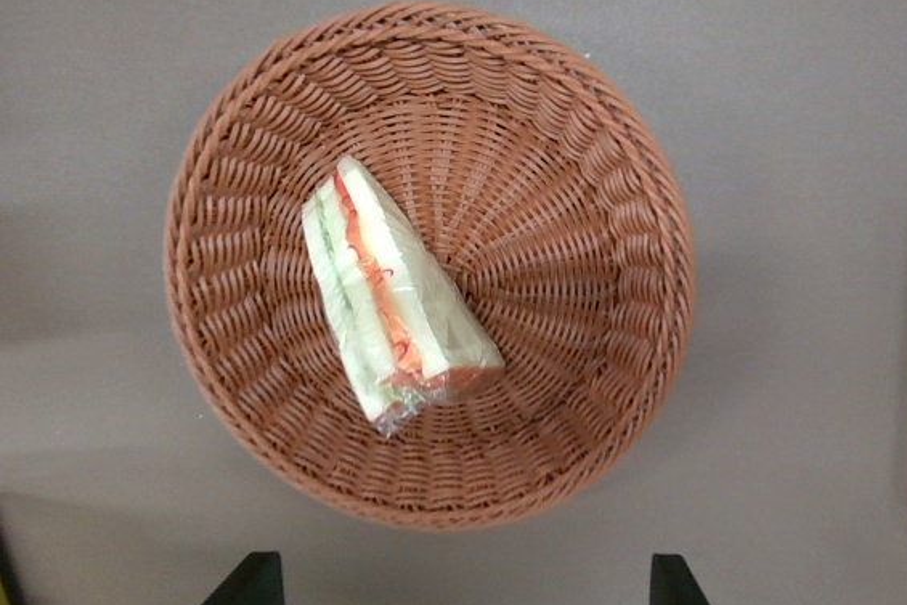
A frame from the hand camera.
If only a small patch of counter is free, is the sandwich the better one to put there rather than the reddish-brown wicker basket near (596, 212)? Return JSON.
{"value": "yes"}
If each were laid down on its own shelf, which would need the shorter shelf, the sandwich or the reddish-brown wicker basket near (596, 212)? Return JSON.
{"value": "the sandwich"}
